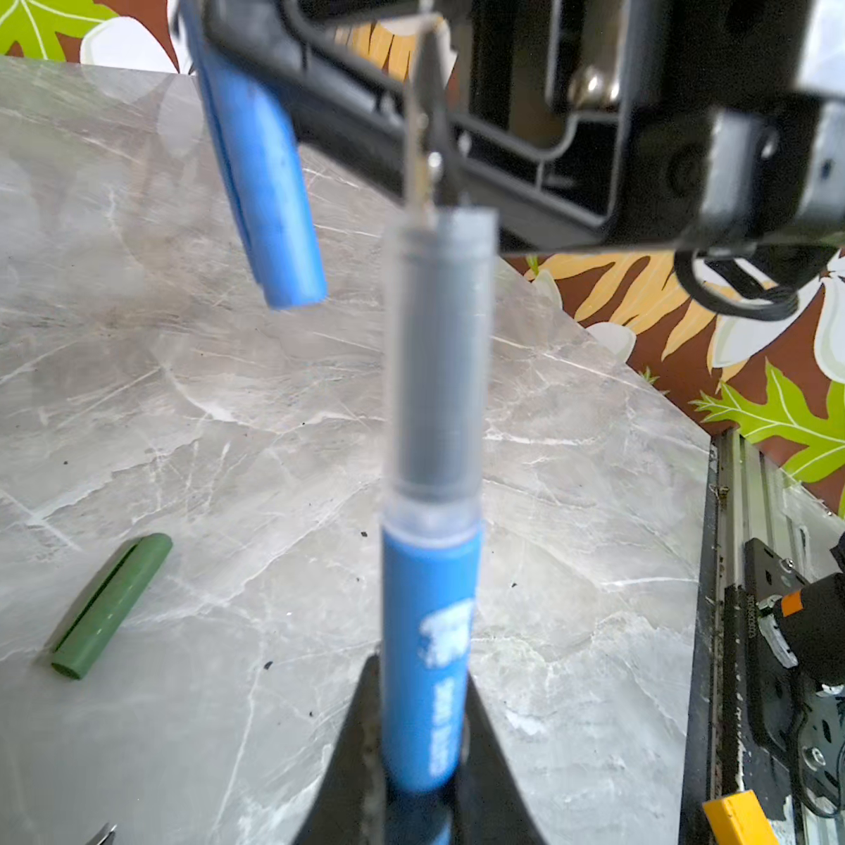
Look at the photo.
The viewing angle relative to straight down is 50 deg.
